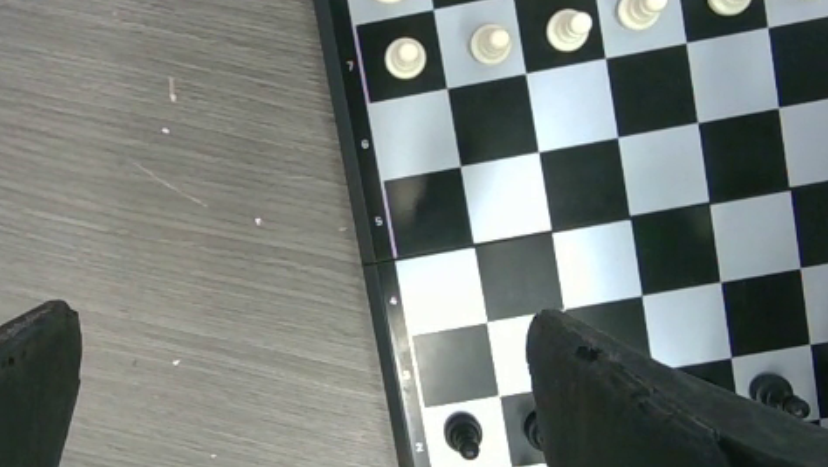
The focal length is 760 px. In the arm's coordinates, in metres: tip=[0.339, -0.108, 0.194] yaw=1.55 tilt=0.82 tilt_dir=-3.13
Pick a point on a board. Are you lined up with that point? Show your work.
Board: pixel (748, 182)
Where the gripper would land if lowered straight down: (319, 250)
Gap right in the picture ≈ 0.170 m
Gap up in the picture ≈ 0.030 m
Picture right, in the arm's axes = (cos(yaw), sin(yaw)) = (cos(1.55), sin(1.55)) = (0.021, 1.000)
Picture up, in the arm's axes = (-sin(yaw), cos(yaw)) = (-1.000, 0.021)
Move = gap right × picture right + gap up × picture up = 0.170 × (0.021, 1.000) + 0.030 × (-1.000, 0.021) = (-0.026, 0.171) m
New position = tip + move = (0.339, -0.108) + (-0.026, 0.171) = (0.313, 0.063) m
Length of the move = √((-0.026)² + 0.171²) = 0.173 m
Lined up (within 0.02 m)? 0.173 ≥ 0.02, so no
